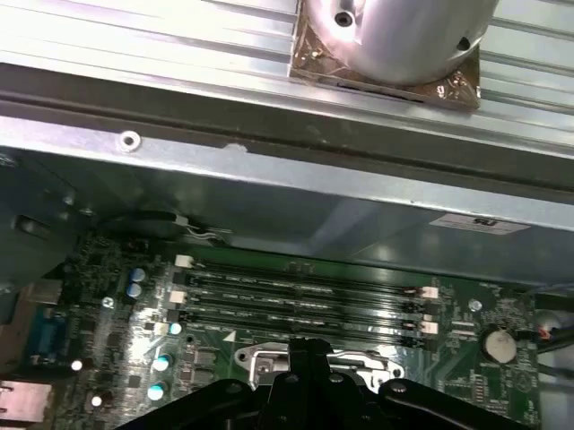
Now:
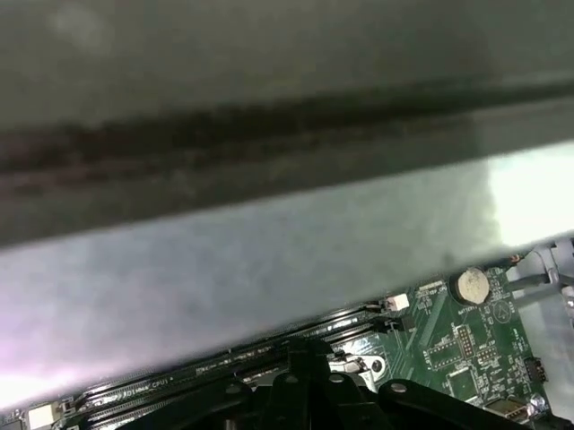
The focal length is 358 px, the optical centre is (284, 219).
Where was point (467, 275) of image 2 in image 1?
[498, 335]
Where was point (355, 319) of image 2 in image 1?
[391, 330]
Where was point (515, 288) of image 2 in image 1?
[546, 371]
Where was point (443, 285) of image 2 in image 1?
[474, 336]
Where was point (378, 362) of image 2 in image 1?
[399, 371]
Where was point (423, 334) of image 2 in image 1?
[444, 367]
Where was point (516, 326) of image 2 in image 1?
[532, 399]
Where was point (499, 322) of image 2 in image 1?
[517, 388]
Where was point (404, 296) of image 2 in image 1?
[436, 324]
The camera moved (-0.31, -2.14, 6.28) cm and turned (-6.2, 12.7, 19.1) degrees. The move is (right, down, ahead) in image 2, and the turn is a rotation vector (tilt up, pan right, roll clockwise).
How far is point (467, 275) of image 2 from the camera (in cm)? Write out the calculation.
Same point in image 1: (498, 335)
Lens distortion: small
Corrected for the turn = (498, 335) rotated by (6.2, -12.7, -19.1) degrees = (416, 230)
Disparity in x = 416 − 467 = -51 px
Pixels from centre = 416 − 284 = 132 px
Depth = (focal length × move right − pixels from centre × move ahead) / disparity = (358 × (-0.31) − 132 × 6.28) / (-51) = (-110.98 − 828.96) / (-51) = -939.94 / (-51) = 18.4 cm
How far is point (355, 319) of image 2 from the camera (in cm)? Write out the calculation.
Same point in image 1: (391, 330)
Lens distortion: small
Corrected for the turn = (391, 330) rotated by (6.2, -12.7, -19.1) degrees = (330, 260)
Disparity in y = 260 − 319 = -59 px
Pixels from centre = 260 − 219 = 41 px
Depth = (focal length × move down − pixels from centre × move ahead) / disparity = (358 × (-2.14) − 41 × 6.28) / (-59) = (-766.12 − 257.48) / (-59) = -1023.6 / (-59) = 17.3 cm
